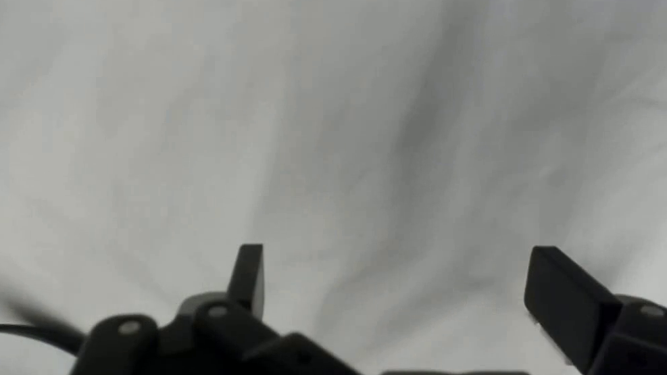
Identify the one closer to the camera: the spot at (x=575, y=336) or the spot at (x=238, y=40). spot at (x=575, y=336)
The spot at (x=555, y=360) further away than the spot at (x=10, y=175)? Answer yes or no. yes
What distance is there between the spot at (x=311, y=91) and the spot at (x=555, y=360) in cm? 20.7
